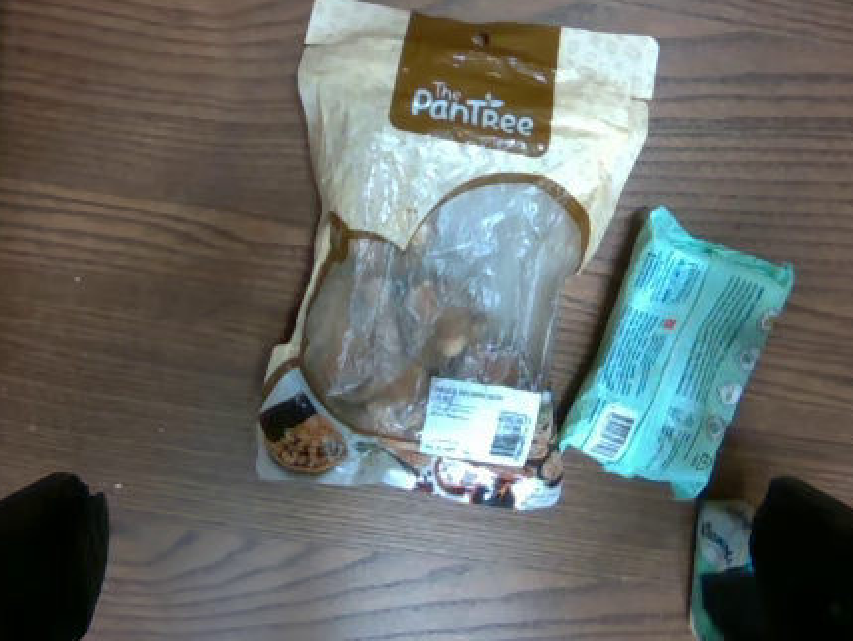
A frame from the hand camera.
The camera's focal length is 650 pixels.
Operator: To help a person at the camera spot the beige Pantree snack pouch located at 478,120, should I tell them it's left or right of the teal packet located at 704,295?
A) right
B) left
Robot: B)
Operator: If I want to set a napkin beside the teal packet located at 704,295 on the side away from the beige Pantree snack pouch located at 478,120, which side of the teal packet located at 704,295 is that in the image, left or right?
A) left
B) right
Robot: B)
